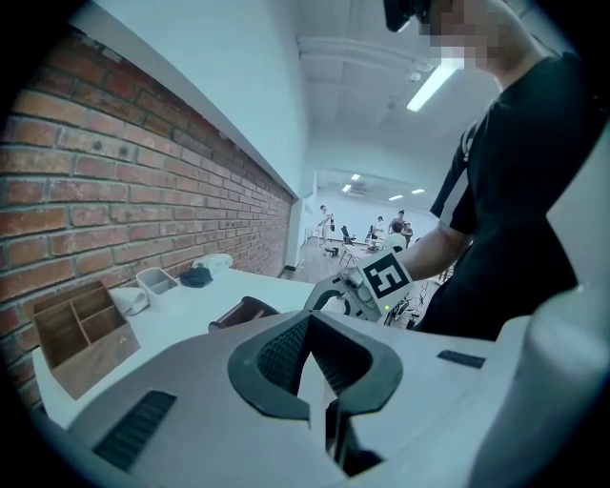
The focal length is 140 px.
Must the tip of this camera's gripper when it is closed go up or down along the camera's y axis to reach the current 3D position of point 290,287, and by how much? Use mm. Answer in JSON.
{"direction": "down", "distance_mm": 145}

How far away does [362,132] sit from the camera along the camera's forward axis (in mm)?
2240

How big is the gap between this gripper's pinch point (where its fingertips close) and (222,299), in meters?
0.446

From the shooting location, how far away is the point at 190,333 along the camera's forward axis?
0.257 meters

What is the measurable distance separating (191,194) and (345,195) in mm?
4417

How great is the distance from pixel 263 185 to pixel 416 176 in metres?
2.852

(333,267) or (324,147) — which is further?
(333,267)

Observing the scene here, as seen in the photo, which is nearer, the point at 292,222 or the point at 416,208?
the point at 292,222

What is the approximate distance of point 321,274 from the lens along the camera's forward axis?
109.00 inches

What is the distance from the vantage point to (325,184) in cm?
432.0

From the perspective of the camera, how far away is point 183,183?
434 mm

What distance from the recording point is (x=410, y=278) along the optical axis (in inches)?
6.53

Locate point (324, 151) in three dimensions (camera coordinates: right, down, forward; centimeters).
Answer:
(32.2, -166.0, 234.1)

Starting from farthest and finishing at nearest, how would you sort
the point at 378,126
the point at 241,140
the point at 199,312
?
the point at 378,126 > the point at 241,140 > the point at 199,312

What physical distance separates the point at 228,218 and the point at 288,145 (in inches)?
39.16

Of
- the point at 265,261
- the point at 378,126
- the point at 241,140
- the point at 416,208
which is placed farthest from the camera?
the point at 416,208

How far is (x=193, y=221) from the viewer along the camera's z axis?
53.1 centimetres

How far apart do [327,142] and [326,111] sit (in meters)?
0.579

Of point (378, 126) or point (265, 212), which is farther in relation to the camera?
point (378, 126)

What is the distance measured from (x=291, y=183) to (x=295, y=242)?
1.182 metres

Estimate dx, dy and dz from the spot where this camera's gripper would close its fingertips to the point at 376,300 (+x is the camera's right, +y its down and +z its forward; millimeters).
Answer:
(87, 27, 69)

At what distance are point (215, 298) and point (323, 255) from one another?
11.961ft

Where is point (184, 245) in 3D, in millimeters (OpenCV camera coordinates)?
(-508, 12, 493)

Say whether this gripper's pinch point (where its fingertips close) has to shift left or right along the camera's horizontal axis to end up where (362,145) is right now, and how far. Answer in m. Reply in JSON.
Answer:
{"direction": "right", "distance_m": 1.028}

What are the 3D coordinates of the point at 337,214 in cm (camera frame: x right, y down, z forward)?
(98.7, -87.8, 445.7)

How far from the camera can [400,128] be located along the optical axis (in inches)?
84.02

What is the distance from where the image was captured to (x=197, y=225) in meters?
0.556
